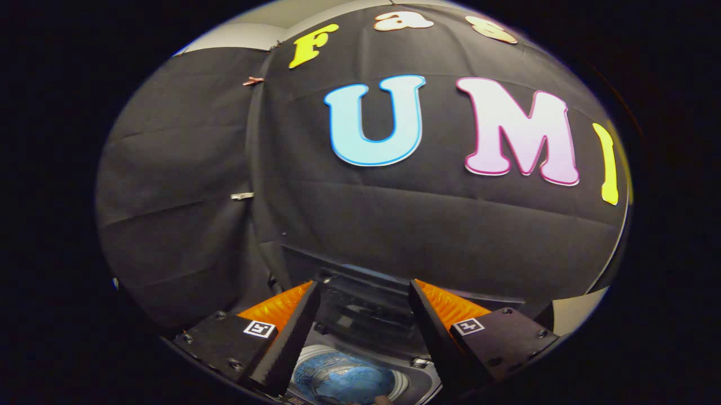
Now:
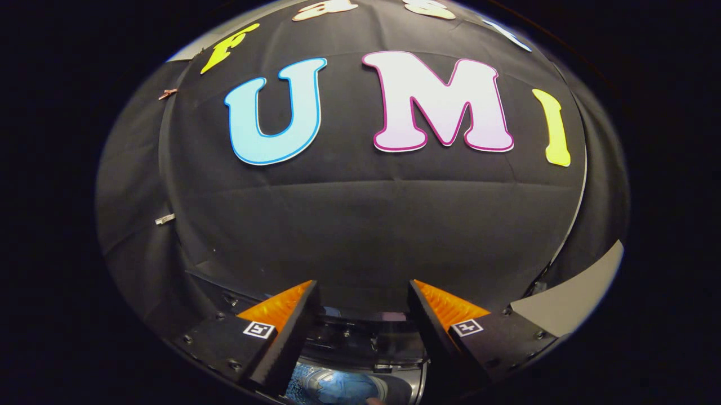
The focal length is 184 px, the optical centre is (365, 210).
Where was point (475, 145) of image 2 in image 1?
[548, 177]
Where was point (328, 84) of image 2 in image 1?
[428, 103]
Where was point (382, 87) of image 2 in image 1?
[475, 113]
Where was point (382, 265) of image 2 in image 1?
[446, 275]
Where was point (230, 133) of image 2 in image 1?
[330, 131]
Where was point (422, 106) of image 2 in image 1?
[508, 135]
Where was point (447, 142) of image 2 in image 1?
[526, 171]
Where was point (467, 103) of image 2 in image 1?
[545, 137]
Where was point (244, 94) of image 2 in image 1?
[346, 98]
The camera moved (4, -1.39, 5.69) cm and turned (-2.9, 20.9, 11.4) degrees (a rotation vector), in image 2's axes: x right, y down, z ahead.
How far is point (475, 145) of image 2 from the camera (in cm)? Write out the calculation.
Same point in image 1: (548, 177)
Lens distortion: too large to triangulate
Depth by eye ≈ 34.3 cm
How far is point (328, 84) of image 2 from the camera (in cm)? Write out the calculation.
Same point in image 1: (428, 103)
Lens distortion: too large to triangulate
Depth by eye ≈ 32.0 cm
